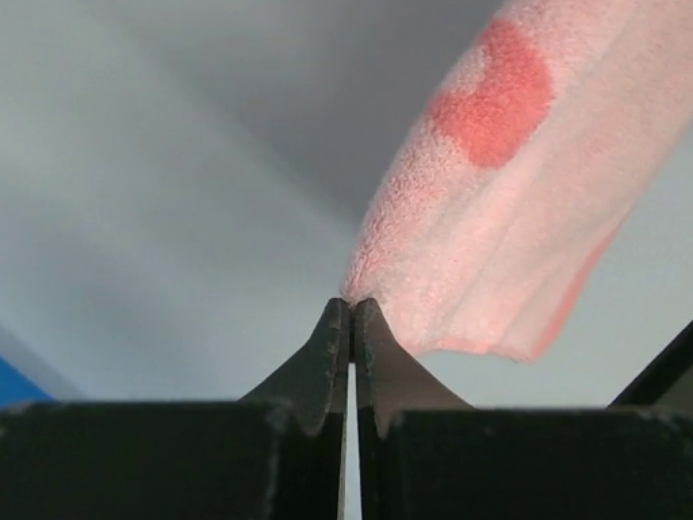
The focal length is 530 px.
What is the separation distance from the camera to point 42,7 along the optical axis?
1.156 feet

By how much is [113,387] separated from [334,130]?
0.25 m

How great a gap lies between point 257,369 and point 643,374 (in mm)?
303

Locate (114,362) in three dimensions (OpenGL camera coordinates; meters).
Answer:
(-0.168, -0.073, -0.392)

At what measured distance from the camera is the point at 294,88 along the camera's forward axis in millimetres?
370

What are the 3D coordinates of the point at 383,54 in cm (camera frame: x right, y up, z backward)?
(2.6, 14.5, -37.0)

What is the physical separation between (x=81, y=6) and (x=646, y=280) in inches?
17.86

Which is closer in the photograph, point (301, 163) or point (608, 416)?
point (608, 416)

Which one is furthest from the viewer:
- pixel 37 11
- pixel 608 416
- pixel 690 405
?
pixel 690 405

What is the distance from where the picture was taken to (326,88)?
371mm

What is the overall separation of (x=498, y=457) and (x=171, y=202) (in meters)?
0.37

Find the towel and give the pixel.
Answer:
[532, 190]

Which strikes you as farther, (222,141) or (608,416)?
(222,141)

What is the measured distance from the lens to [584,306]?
408mm

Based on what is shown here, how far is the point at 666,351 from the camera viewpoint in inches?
16.49

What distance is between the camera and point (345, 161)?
379 millimetres

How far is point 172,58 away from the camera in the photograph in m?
0.36

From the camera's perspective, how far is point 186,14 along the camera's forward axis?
1.175 ft
